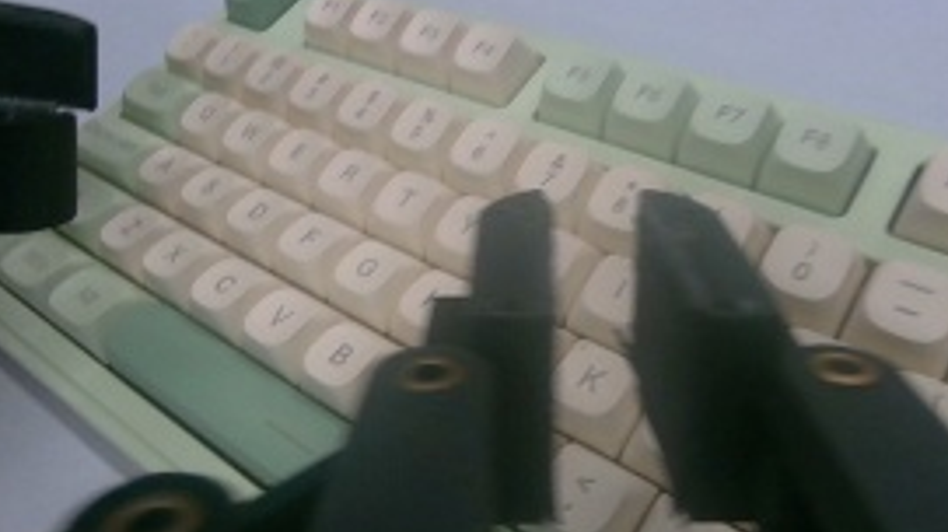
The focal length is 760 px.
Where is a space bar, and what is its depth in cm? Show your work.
Location: (264, 425)
Edge pixels: (193, 430), (243, 354)
Apparent size = √((243 - 193)² + (430 - 354)²) = 91 px
Physical size ≈ 1.8 cm
Distance = focal length × physical size / apparent size = 760 × 1.8 / 91 = 15.0 cm
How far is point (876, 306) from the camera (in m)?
0.131
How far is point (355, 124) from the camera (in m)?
0.189
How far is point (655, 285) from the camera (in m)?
0.096
